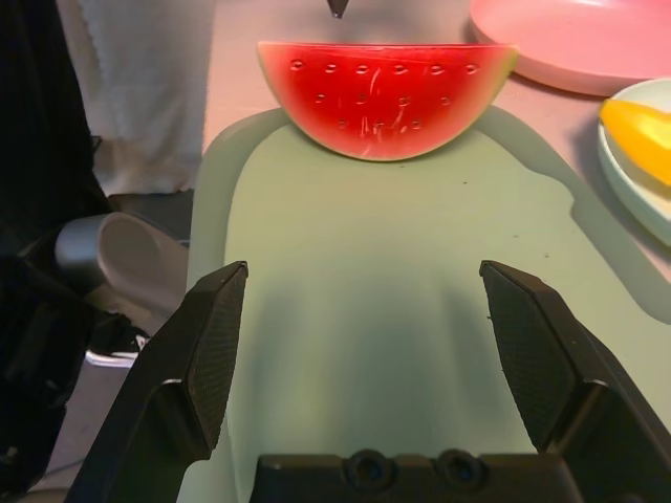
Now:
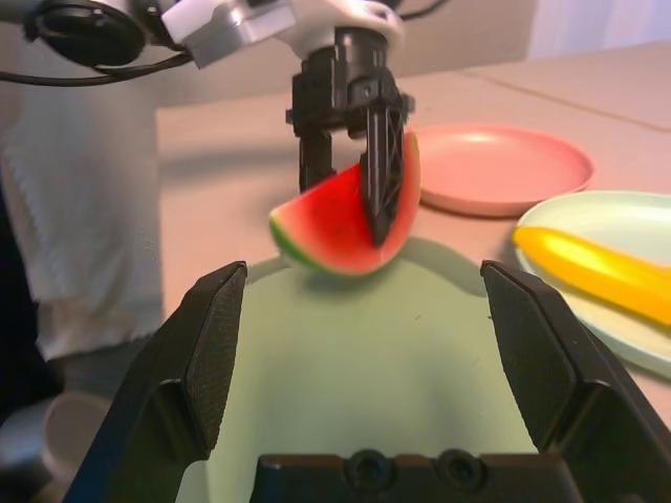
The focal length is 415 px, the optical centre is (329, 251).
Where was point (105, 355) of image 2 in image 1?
[158, 201]
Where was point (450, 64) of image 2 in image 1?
out of view
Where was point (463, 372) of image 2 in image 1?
[503, 240]
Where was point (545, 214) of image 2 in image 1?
[647, 95]
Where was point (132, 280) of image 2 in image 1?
[187, 131]
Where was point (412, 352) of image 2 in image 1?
[454, 213]
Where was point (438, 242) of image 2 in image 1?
[509, 112]
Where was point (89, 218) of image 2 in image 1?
[149, 59]
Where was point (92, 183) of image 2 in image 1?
[153, 20]
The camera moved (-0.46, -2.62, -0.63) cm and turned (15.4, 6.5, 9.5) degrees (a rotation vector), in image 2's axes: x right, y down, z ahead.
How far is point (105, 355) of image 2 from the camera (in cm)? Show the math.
Same point in image 1: (158, 201)
Lens distortion: small
Without the rotation = (158, 201) rotated by (-15.4, -6.5, -9.5) degrees = (100, 349)
Shift in y = 349 - 355 = -6 px, too small to triangulate
Depth ≈ 115.0 cm
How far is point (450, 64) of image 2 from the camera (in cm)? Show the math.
Same point in image 1: out of view, so can't triangulate
Depth ≈ 96.3 cm
